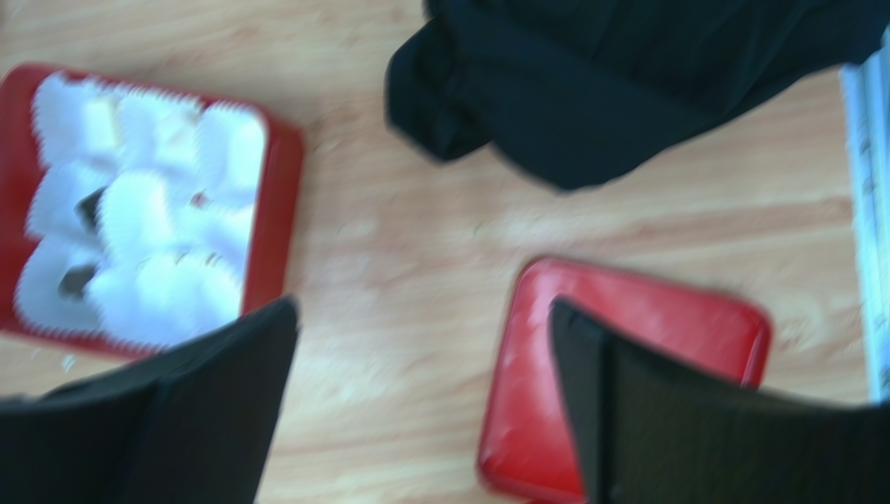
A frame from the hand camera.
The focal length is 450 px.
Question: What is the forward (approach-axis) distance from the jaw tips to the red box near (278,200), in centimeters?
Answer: 14.5 cm

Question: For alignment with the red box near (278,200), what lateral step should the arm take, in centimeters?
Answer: 10.7 cm to the left

